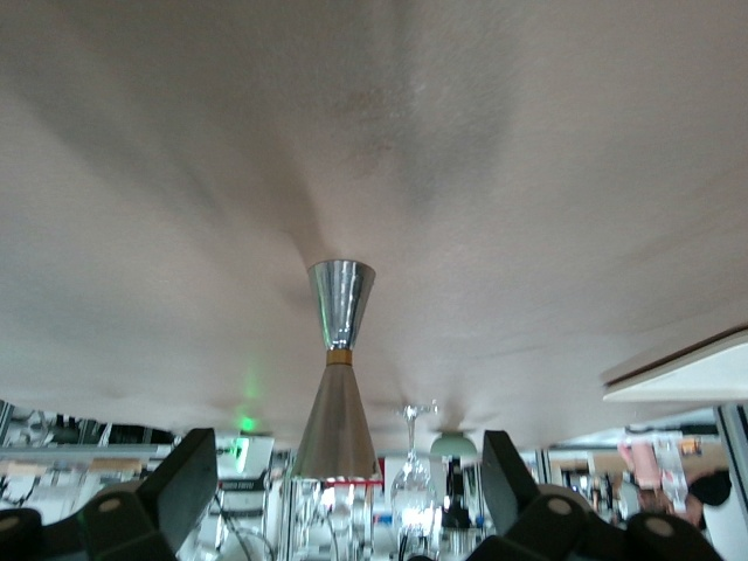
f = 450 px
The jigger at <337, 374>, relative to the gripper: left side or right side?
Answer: Left
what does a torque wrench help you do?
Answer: it lets you tighten a bolt or nut to a specific torque.
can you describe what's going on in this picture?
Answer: the view is upside down, with a pale tabletop filling the upper part and a shiny metal double cone with a gold band standing on it between two black gripper fingers. a clear stemmed glass and a pale green rounded object are further back. behind them is a cluttered room with equipment and cables.
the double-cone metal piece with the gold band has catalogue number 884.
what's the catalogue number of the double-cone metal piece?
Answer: 884
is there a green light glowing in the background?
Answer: yes, there is
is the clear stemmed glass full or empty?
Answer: the stemmed glass looks empty.
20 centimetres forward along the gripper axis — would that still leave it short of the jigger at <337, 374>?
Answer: Nope
